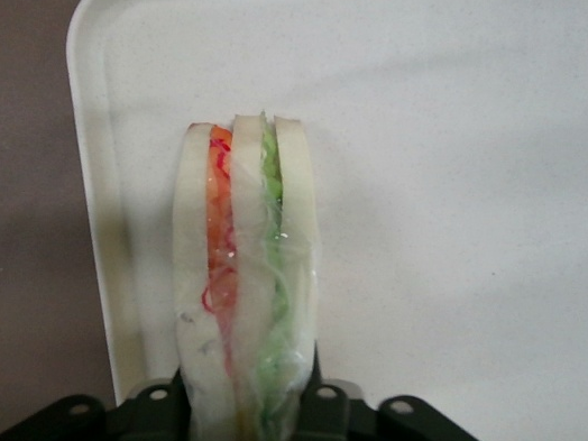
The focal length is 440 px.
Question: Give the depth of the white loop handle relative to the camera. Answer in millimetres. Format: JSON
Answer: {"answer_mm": null}

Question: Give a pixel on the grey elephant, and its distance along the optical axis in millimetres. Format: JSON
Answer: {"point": null, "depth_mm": null}

Question: Looking at this photo, what's the depth of the sandwich (millimetres)? Format: JSON
Answer: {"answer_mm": 125}

Question: Can you measure point (26,382) to point (586,367) (millimetres)? Format: JSON
Answer: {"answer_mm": 268}

